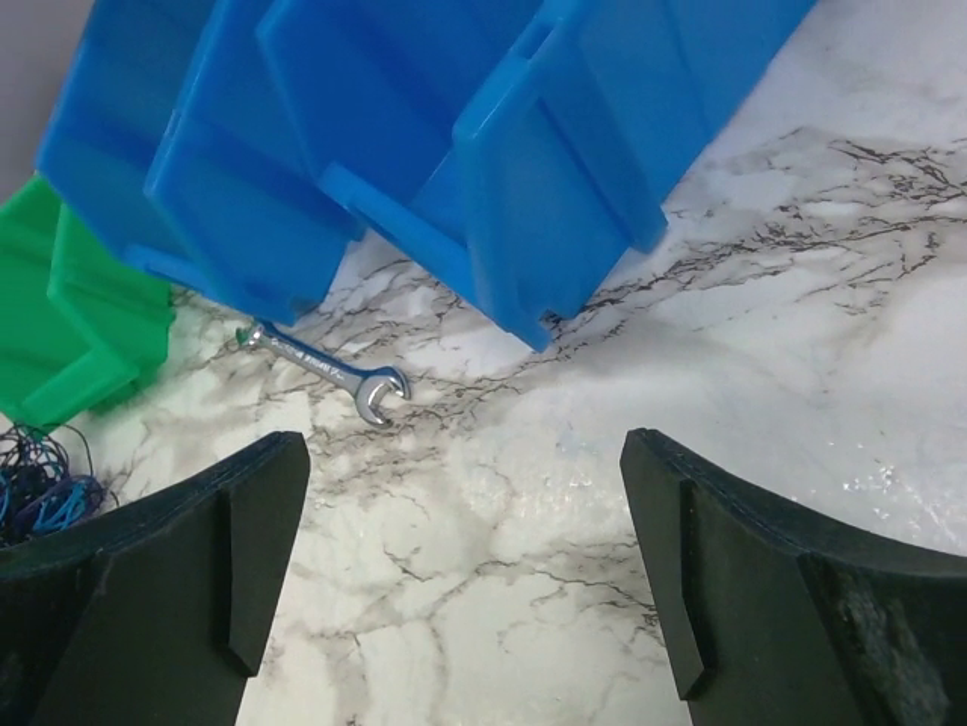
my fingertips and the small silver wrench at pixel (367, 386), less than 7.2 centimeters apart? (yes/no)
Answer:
no
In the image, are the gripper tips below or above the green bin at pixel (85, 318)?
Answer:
below
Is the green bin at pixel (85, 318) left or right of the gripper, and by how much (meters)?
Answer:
0.240 meters to the left
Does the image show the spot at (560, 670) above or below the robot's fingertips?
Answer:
below
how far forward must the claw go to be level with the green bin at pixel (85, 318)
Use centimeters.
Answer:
roughly 17.6 centimeters
